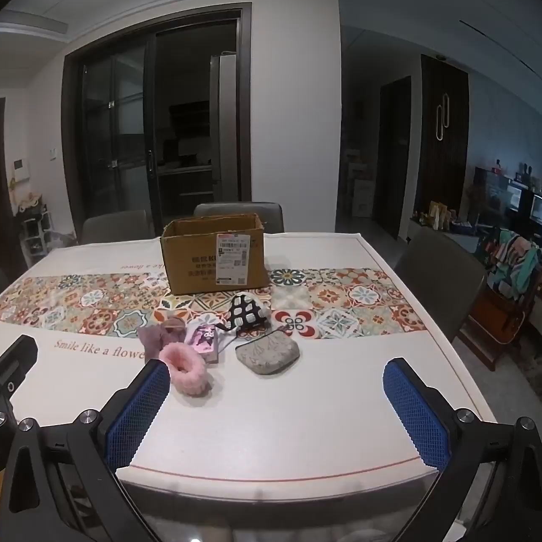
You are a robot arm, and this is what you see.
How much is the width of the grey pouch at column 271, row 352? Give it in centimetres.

9.3

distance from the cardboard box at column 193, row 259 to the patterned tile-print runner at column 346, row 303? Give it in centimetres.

35.6

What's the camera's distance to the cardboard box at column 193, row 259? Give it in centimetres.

55.6

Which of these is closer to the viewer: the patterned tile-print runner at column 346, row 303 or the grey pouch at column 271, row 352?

grey pouch

